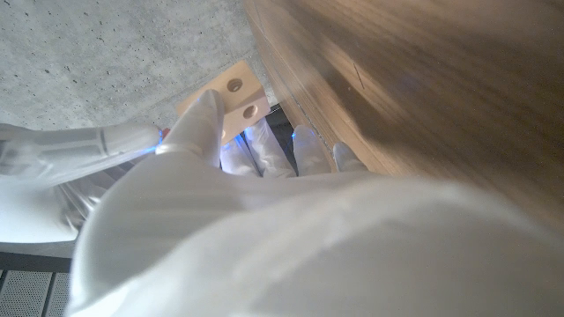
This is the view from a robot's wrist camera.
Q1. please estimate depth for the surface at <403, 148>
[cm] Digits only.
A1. 14.9

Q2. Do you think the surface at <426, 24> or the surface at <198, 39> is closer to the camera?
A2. surface at <426, 24>

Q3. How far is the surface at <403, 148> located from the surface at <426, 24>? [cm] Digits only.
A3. 8.1

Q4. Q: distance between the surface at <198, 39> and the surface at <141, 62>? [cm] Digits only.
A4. 19.2

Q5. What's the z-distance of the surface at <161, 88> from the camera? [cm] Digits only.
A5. 69.8

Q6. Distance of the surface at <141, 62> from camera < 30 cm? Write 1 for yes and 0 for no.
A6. 0

